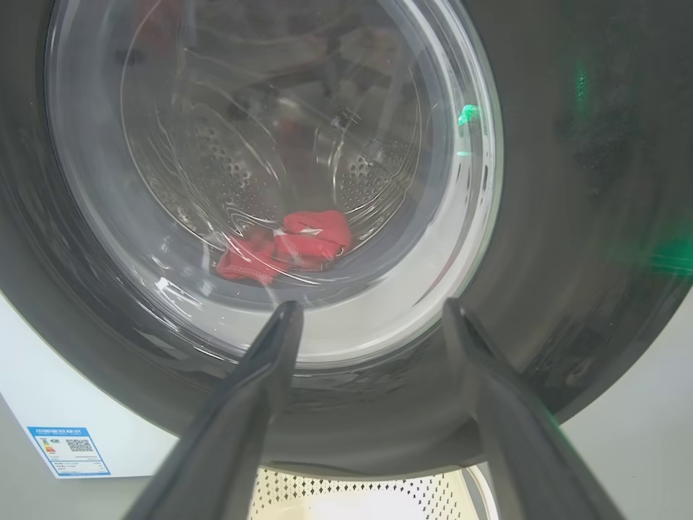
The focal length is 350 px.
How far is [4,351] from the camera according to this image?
1.169 feet

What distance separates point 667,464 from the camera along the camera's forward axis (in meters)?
0.564

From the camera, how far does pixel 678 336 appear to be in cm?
92.2

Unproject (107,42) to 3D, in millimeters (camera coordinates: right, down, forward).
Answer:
(-169, -154, 258)

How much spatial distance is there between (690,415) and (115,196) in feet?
3.571

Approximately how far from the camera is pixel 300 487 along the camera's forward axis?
19.12 inches

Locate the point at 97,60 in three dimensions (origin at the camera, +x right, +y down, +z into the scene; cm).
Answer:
(-17.8, -14.4, 26.3)

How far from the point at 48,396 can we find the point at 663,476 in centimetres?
93.7

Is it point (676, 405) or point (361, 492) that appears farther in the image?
point (676, 405)

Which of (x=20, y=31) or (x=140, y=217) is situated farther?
(x=140, y=217)

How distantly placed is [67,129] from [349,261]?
265mm

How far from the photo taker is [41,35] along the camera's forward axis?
0.240 meters

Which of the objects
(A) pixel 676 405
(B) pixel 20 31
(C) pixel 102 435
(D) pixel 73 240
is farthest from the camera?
(A) pixel 676 405

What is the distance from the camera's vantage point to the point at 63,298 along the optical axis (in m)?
0.300

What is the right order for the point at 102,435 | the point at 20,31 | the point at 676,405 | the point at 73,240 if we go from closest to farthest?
the point at 20,31
the point at 73,240
the point at 102,435
the point at 676,405

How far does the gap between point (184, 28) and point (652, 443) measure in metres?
0.952

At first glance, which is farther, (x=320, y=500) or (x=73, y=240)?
(x=320, y=500)

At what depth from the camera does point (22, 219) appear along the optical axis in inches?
10.71

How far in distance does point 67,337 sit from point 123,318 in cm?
4.5

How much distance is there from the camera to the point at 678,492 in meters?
0.517

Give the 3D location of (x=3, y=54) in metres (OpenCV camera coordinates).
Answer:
(-0.219, -0.131, 0.230)

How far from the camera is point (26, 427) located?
16.25 inches

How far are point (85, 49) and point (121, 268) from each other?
0.173 m
